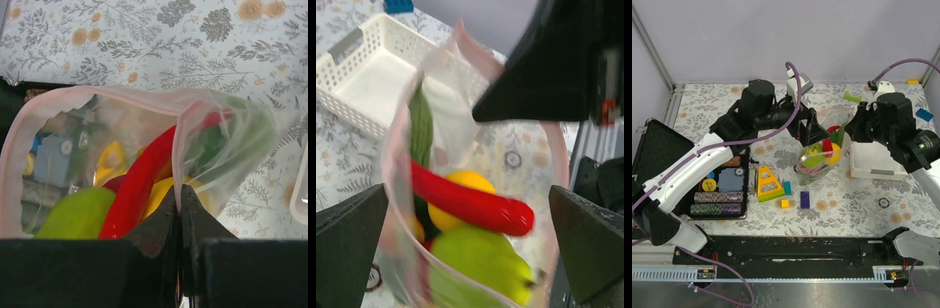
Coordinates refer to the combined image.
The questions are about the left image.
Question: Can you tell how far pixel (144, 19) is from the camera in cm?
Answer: Around 54.6 centimetres.

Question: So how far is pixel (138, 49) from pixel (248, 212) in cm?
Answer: Roughly 36.3 centimetres in a straight line.

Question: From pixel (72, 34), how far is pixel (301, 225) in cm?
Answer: I get 58.6 centimetres.

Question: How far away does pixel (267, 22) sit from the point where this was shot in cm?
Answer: 43.7 centimetres from the camera.

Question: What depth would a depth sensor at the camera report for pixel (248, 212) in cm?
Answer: Its depth is about 41.6 centimetres.

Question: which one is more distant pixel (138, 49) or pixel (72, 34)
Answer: Pixel (72, 34) is deeper.

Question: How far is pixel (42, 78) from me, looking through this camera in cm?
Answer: Looks like 64.7 centimetres.

